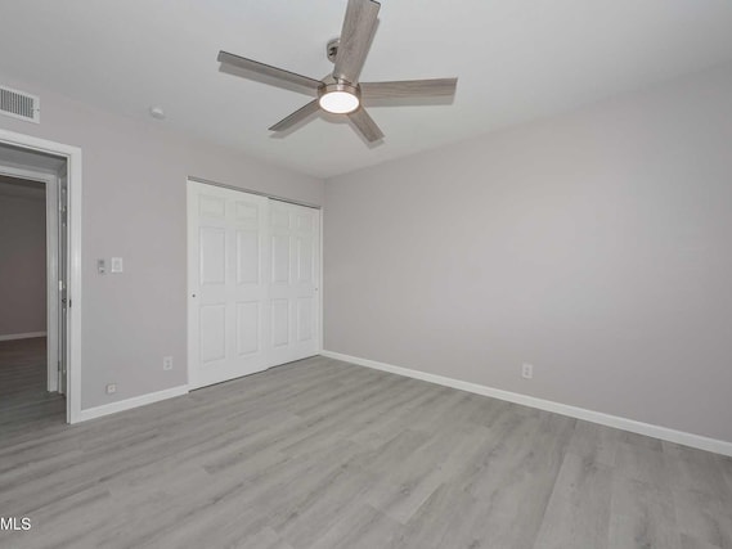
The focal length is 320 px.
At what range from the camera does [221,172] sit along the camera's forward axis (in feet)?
11.4

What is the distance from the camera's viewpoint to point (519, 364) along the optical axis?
315 cm

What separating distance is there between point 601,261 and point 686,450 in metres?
1.43

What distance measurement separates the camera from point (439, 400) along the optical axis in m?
3.19

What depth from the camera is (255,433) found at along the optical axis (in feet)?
7.92

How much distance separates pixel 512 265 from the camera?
3.19 metres

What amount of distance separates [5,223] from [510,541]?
8.59 metres

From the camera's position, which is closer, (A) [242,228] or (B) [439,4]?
(B) [439,4]

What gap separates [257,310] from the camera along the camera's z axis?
3960 mm

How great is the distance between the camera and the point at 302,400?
308 centimetres

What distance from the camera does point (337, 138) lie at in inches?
130

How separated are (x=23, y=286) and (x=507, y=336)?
833 cm

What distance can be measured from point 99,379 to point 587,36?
14.2 feet

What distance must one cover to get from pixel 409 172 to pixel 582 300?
221 cm

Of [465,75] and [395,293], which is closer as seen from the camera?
[465,75]

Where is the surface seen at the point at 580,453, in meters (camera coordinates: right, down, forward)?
(1.48, 1.24, 2.32)

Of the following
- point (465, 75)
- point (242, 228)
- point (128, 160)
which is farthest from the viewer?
point (242, 228)

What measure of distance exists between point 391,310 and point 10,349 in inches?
243

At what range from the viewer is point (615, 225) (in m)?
2.70

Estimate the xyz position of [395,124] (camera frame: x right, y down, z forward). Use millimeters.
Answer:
(269, -1415, 3045)

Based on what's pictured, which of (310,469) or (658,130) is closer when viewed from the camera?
(310,469)

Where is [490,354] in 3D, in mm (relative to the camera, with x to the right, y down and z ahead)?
(1244, 802, 3314)

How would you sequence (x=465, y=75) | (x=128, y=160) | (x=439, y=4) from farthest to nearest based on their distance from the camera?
(x=128, y=160)
(x=465, y=75)
(x=439, y=4)
